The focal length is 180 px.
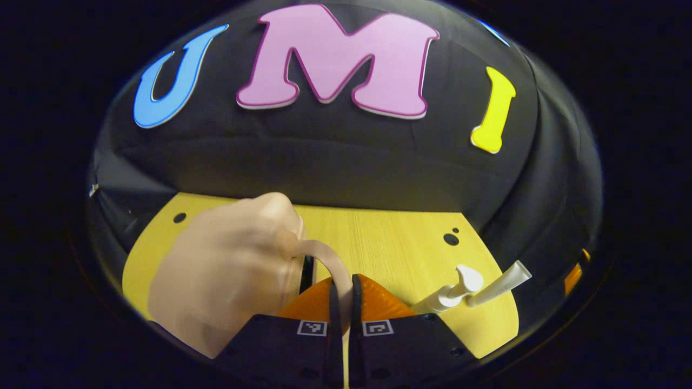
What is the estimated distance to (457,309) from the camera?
0.25 metres

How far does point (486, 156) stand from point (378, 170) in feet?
1.08

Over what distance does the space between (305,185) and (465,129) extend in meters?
0.42

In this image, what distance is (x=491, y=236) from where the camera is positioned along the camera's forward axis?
1.928 feet

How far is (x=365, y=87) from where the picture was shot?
249 mm

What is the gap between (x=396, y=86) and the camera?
24.7cm

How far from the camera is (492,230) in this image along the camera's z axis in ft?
1.92

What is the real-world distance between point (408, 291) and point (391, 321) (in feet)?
1.01

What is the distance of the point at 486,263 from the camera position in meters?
0.36

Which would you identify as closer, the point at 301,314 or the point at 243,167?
the point at 301,314

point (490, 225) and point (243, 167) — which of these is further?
point (490, 225)

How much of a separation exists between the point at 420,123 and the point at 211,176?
0.54 metres

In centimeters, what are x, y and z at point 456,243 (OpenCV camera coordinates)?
(31.1, 15.2, 42.5)

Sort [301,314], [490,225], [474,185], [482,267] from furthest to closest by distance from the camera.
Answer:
1. [490,225]
2. [474,185]
3. [482,267]
4. [301,314]

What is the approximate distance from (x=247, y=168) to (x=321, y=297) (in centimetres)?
37.4

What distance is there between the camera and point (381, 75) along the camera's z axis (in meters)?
0.23

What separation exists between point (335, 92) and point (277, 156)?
0.631ft

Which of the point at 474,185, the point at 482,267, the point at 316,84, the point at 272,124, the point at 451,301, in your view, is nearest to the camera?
the point at 451,301

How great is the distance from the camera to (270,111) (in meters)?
0.26

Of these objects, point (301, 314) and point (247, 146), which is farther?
point (247, 146)

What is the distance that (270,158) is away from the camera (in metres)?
0.34

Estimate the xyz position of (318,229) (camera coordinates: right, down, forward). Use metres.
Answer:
(-0.080, 0.090, 0.433)

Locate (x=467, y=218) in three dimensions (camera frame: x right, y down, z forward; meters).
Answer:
(0.456, 0.088, 0.560)
